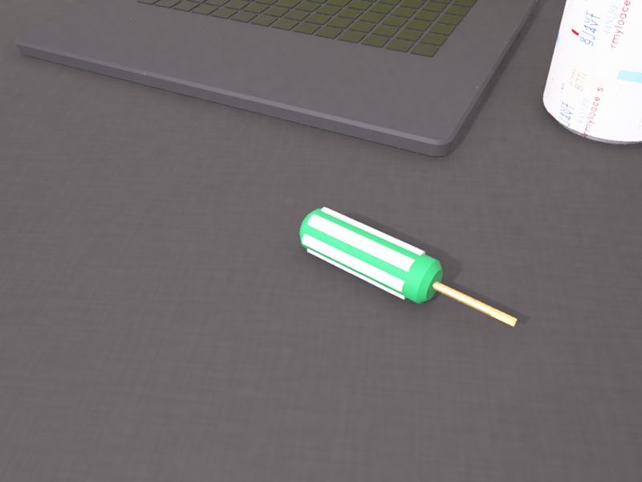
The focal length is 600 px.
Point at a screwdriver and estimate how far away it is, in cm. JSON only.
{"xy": [381, 259], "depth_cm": 26.4}
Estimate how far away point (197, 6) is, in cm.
50.0
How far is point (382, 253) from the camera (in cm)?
26.3
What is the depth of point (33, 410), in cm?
23.6
